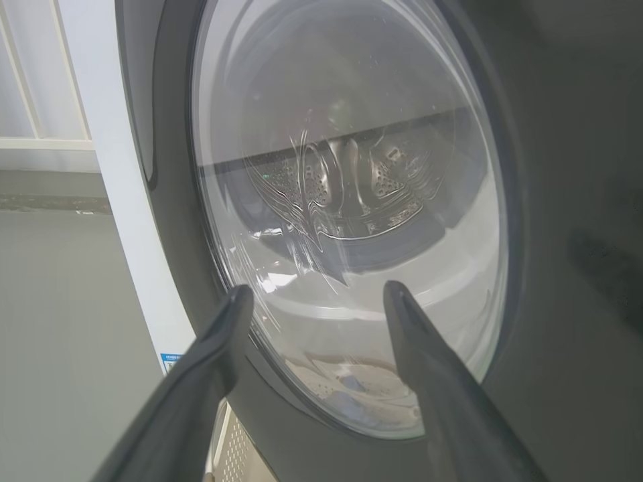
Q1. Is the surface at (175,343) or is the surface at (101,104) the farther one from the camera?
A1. surface at (175,343)

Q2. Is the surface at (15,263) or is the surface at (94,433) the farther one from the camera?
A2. surface at (15,263)

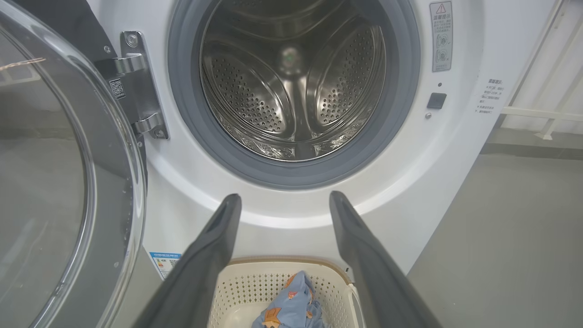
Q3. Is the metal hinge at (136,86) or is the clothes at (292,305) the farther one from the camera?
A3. clothes

